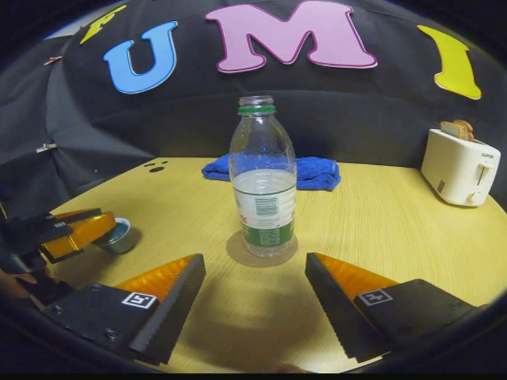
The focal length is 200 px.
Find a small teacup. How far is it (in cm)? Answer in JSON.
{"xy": [120, 240], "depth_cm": 25.8}
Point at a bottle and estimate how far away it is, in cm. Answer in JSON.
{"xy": [262, 187], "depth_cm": 18.9}
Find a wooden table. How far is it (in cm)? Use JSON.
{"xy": [384, 225], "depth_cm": 28.2}
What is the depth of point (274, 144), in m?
0.177
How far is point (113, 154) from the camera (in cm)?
74.6
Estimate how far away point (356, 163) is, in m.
0.536
